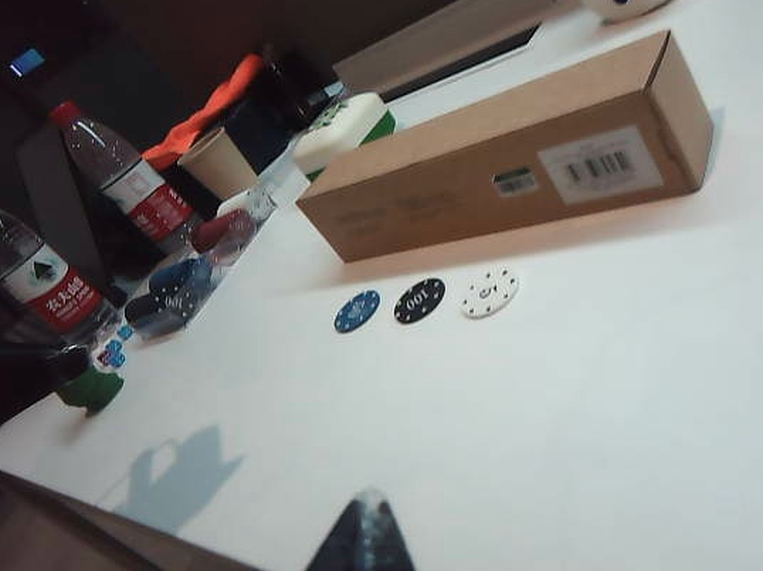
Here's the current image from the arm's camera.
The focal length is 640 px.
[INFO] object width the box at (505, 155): 9 cm.
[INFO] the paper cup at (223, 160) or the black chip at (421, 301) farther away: The paper cup.
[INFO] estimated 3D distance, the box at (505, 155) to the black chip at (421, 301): 11 cm.
